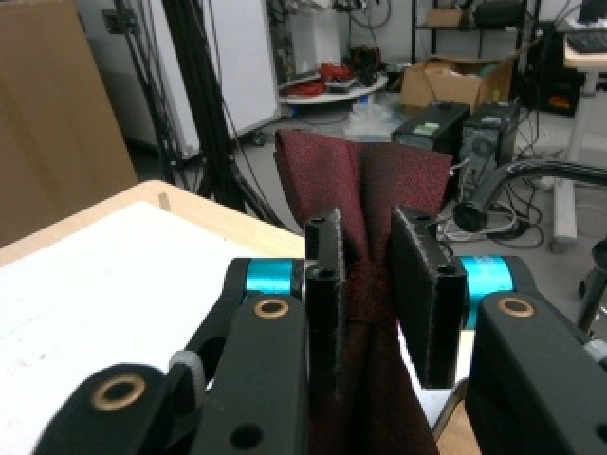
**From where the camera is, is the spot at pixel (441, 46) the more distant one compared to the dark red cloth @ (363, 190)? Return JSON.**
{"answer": true}

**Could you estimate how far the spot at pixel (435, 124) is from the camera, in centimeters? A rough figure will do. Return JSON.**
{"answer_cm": 147}

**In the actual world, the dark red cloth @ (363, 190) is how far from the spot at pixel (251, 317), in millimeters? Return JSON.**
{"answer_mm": 74}

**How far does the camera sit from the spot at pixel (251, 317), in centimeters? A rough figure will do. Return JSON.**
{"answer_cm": 7}

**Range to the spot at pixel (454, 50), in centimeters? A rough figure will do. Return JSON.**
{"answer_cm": 281}

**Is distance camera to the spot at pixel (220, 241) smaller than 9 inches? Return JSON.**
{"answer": false}

